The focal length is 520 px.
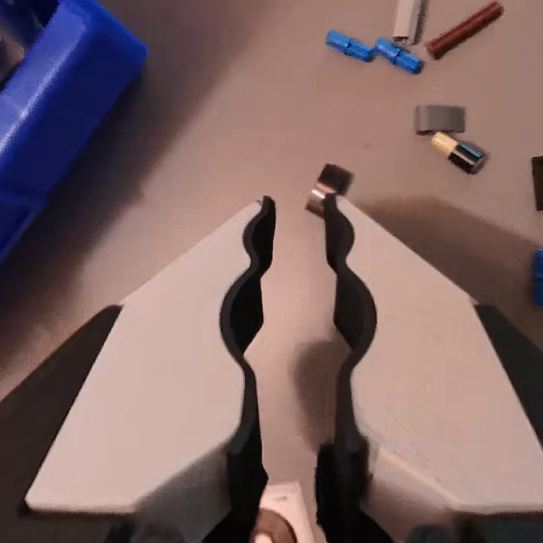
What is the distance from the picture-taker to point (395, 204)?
16.7 centimetres

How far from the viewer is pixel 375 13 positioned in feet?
0.556

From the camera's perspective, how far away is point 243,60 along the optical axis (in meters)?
0.186

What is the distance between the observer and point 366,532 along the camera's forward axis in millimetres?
169

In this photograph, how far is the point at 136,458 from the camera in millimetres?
70

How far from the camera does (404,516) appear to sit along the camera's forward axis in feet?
0.223

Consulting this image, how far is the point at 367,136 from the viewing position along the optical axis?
0.559 ft

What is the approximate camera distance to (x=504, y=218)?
0.156 m

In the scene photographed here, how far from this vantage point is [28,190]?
173 millimetres
